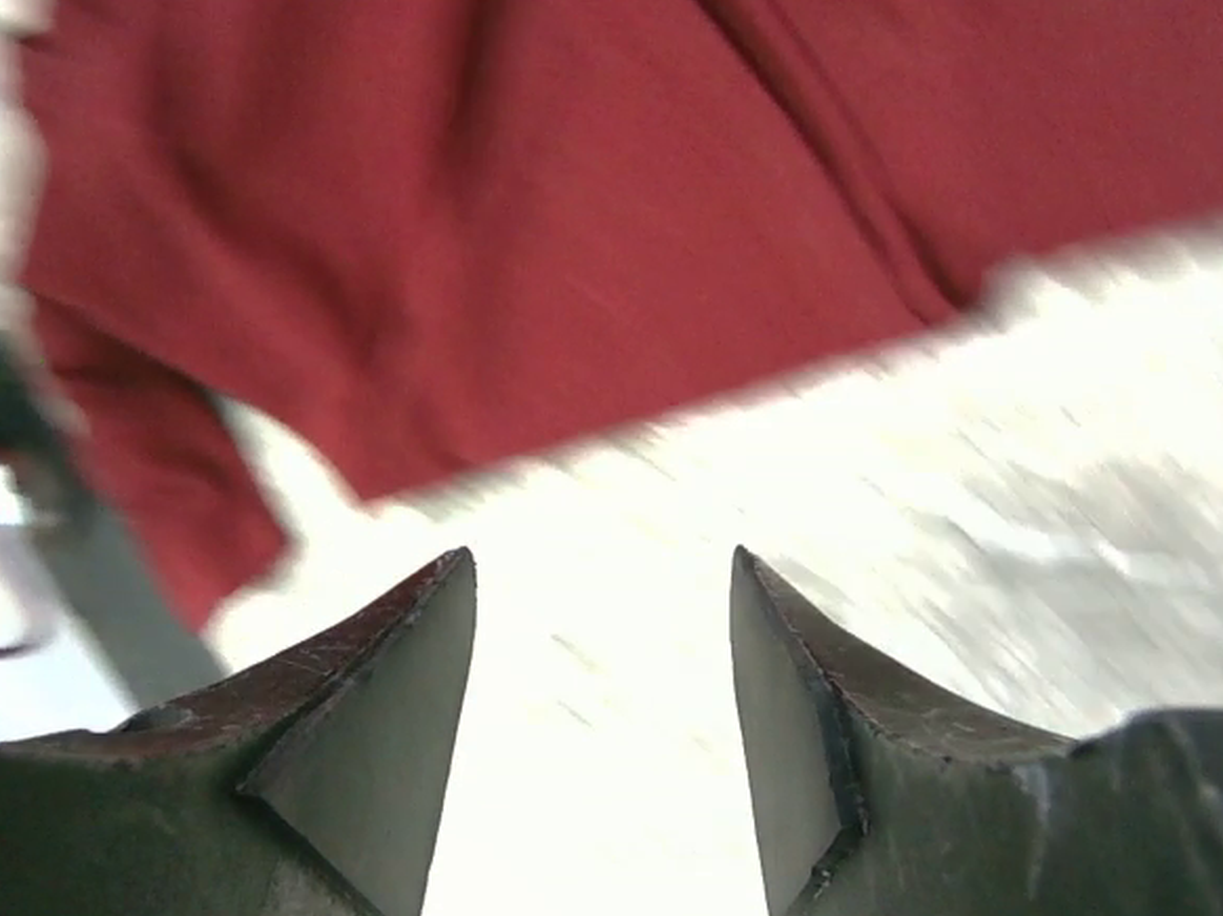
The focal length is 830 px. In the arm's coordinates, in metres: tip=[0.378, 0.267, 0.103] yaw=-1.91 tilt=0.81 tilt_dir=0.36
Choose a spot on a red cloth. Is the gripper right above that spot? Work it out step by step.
Red cloth: pixel (459, 219)
Where the gripper would land: (794, 460)
Offset right in the image ≈ -0.110 m
Offset up in the image ≈ 0.062 m
Image right, in the arm's axes = (cos(yaw), sin(yaw)) = (cos(-1.91), sin(-1.91)) = (-0.333, -0.943)
Image up, in the arm's axes = (-sin(yaw), cos(yaw)) = (0.943, -0.333)
Move = offset right * image right + offset up * image up = -0.110 * (-0.333, -0.943) + 0.062 * (0.943, -0.333) = (0.095, 0.083) m
Target = tip + move = (0.378, 0.267) + (0.095, 0.083) = (0.473, 0.350) m
Length of the move = sqrt(0.095^2 + 0.083^2) = 0.126 m
Lined up (within 0.02 m)? 0.126 >= 0.02, so no
